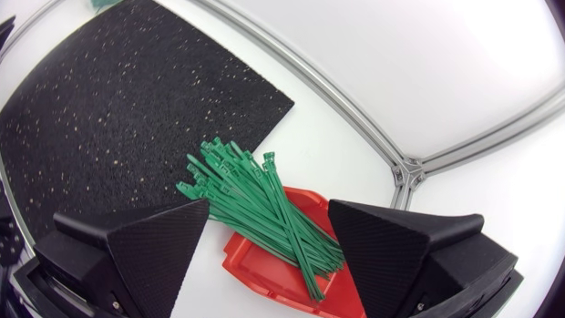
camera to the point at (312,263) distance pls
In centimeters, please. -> 32.4
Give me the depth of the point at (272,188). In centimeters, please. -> 28.2
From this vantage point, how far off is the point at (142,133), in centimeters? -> 29.1
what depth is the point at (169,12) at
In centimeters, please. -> 37.5
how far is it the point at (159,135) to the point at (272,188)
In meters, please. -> 0.210
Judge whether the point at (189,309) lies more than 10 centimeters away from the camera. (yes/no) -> yes
